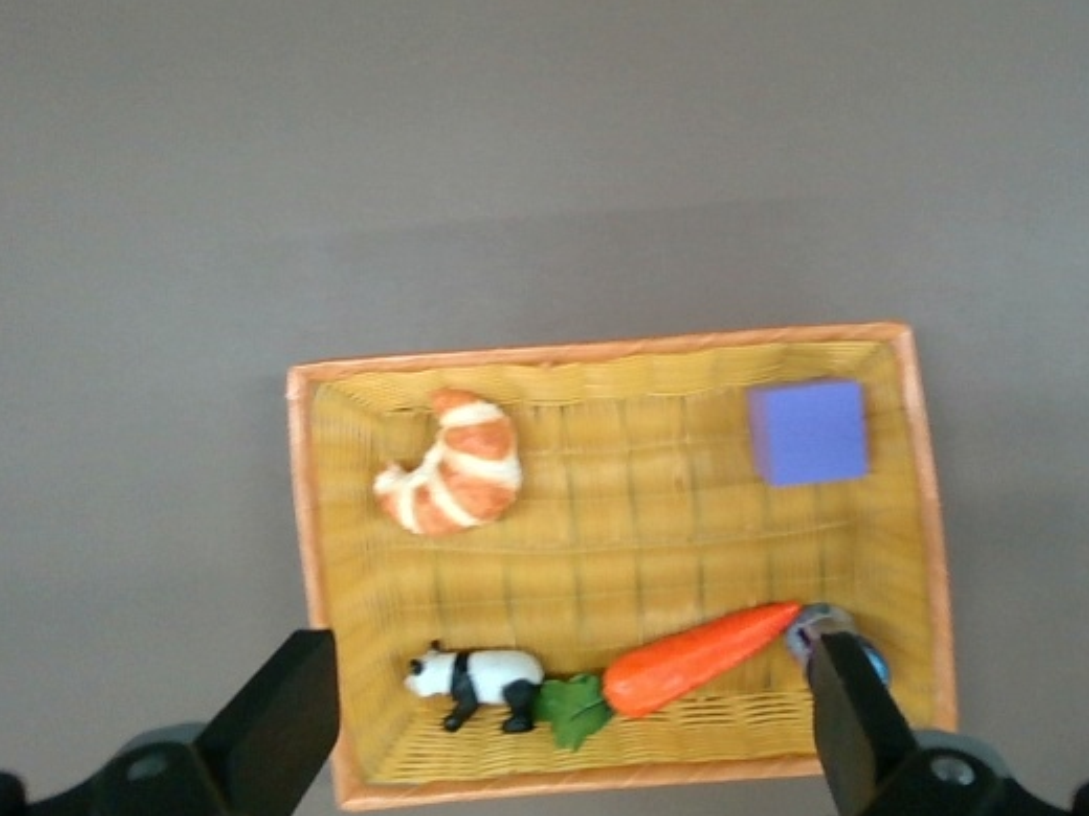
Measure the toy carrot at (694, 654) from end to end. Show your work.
Physical size: about 14.2 cm
Endpoints: (607, 698), (797, 604)
Size in pixels = sqrt((797 - 607)^2 + (698 - 604)^2) = 212 px
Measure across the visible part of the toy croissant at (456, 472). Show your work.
Physical size: about 9.7 cm
Endpoints: (415, 532), (499, 410)
Size in pixels = sqrt((499 - 415)^2 + (532 - 410)^2) = 148 px
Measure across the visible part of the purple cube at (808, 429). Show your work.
Physical size: about 6.1 cm
Endpoints: (804, 384), (813, 482)
Size in pixels = sqrt((813 - 804)^2 + (482 - 384)^2) = 98 px
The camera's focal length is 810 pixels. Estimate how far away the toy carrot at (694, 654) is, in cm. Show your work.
Distance = focal length * physical size / size in pixels = 810 * 14.2 / 212 = 54.3 cm
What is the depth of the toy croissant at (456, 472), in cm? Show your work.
Distance = focal length * physical size / size in pixels = 810 * 9.7 / 148 = 53.1 cm
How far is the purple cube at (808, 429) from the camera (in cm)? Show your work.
Distance = focal length * physical size / size in pixels = 810 * 6.1 / 98 = 50.4 cm
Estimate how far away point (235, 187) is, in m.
0.571
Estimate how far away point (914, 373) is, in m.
0.512
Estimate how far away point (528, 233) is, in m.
0.574
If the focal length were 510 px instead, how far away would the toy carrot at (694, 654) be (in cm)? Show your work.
Distance = focal length * physical size / size in pixels = 510 * 14.2 / 212 = 34.2 cm
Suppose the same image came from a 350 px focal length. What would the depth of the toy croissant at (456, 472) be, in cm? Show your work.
Distance = focal length * physical size / size in pixels = 350 * 9.7 / 148 = 22.9 cm
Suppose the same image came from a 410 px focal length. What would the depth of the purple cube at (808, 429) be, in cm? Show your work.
Distance = focal length * physical size / size in pixels = 410 * 6.1 / 98 = 25.5 cm
